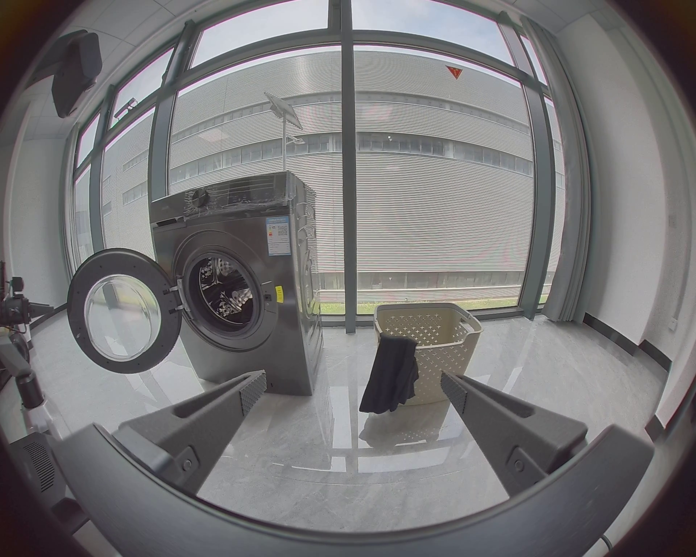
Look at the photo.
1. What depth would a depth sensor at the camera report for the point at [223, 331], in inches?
24.6in.
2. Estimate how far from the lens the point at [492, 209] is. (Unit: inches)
41.9in.
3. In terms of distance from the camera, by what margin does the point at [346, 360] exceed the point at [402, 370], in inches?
16.3in.
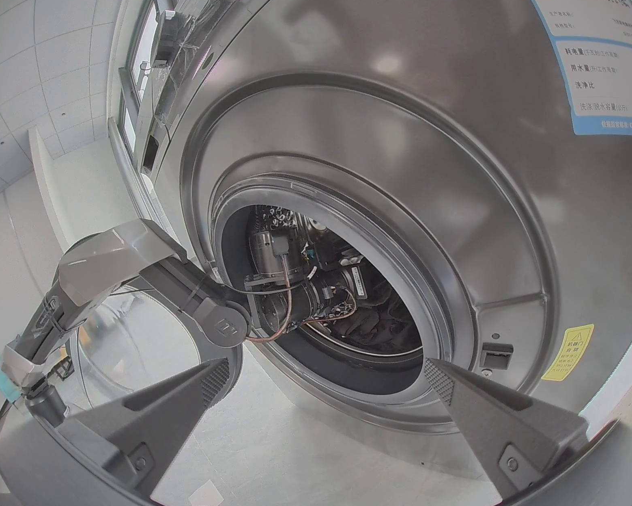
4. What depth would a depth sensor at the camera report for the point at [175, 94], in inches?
5.9in.
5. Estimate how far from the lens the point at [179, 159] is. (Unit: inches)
8.4in.
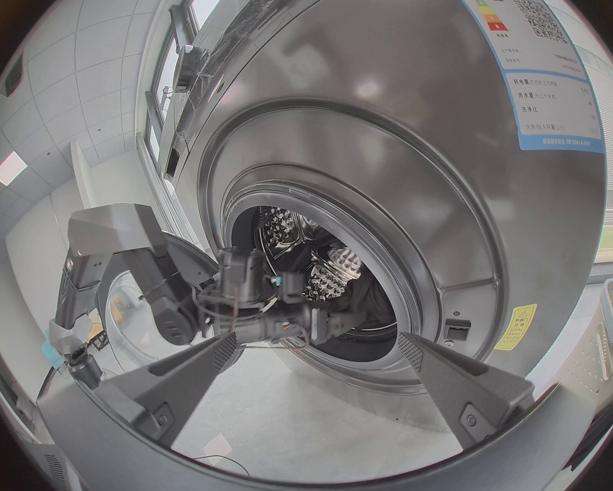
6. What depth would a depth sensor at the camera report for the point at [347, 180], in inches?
4.4in.
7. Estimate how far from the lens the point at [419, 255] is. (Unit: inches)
4.2in.
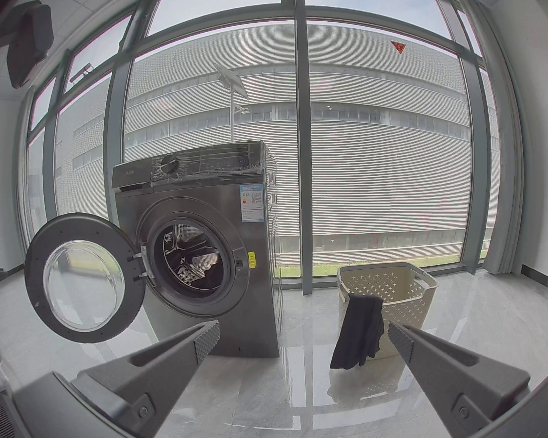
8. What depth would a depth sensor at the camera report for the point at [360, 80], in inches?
37.6in.
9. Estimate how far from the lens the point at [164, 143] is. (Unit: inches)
47.4in.
